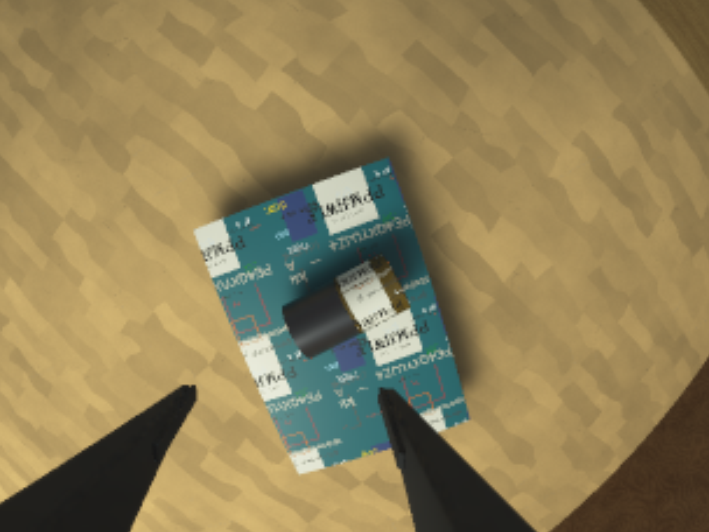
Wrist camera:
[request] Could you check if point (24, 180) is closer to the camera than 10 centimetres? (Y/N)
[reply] N.
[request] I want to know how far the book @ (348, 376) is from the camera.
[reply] 25.4 centimetres.
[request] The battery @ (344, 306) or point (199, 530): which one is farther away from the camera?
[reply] Point (199, 530) is the farther one.
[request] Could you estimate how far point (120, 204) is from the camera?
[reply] It's 25.7 centimetres away.
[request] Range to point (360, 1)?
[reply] About 24.4 centimetres from the camera.
